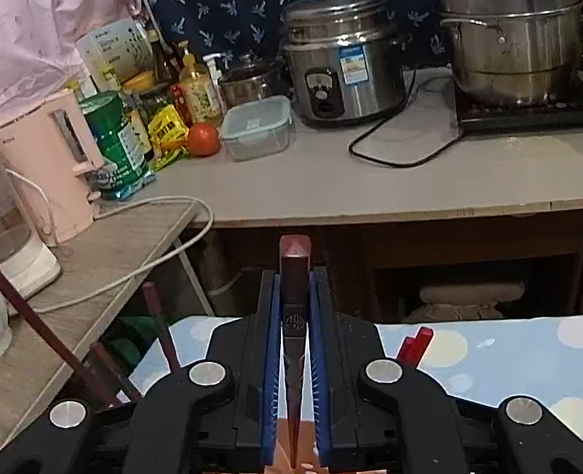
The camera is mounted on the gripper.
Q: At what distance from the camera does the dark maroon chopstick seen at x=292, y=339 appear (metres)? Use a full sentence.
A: In camera coordinates, the dark maroon chopstick seen at x=292, y=339 has a depth of 0.125 metres.
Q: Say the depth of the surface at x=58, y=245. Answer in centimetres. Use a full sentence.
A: The range from the camera to the surface at x=58, y=245 is 74.5 centimetres.
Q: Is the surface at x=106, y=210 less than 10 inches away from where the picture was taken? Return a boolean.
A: false
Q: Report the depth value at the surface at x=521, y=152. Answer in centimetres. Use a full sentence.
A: The z-distance from the camera to the surface at x=521, y=152 is 67.9 centimetres.
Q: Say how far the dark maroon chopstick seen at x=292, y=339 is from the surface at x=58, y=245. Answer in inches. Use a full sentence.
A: The real-world distance between the dark maroon chopstick seen at x=292, y=339 and the surface at x=58, y=245 is approximately 29.5 inches.
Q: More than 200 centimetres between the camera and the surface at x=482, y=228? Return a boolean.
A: false
